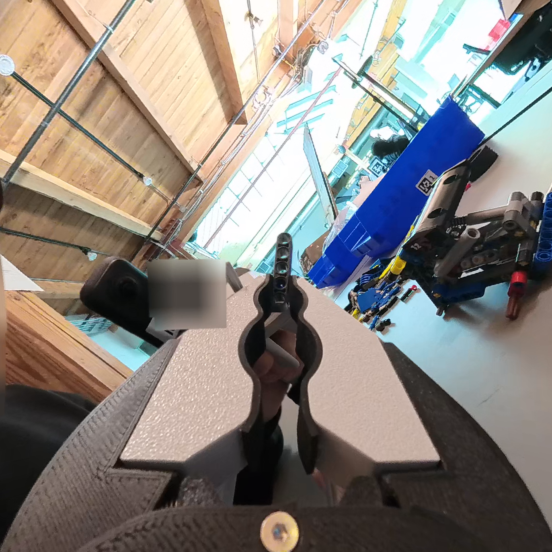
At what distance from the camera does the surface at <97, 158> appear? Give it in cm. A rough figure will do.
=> About 380 centimetres from the camera.
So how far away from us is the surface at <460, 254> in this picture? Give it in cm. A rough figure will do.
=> It's 19 centimetres away.
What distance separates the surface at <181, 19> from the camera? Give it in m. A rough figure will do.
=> 3.65 metres or so.
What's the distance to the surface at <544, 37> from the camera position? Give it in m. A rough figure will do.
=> 1.97 metres from the camera.
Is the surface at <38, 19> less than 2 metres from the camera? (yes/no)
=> no
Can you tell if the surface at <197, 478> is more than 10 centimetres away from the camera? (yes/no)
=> no
